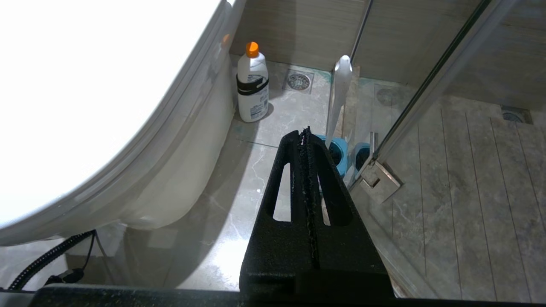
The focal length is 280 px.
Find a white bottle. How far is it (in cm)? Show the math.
Position in the image: (253, 85)
Edge pixels: (236, 82), (268, 82)
Apparent size = 268 - 236 = 32 px
True size ~ 8.5 cm
Depth = focal length * true size / apparent size = 280 * 8.5 / 32 = 74.4 cm
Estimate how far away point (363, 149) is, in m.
0.496
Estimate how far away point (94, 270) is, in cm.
63.4
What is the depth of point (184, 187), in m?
0.637
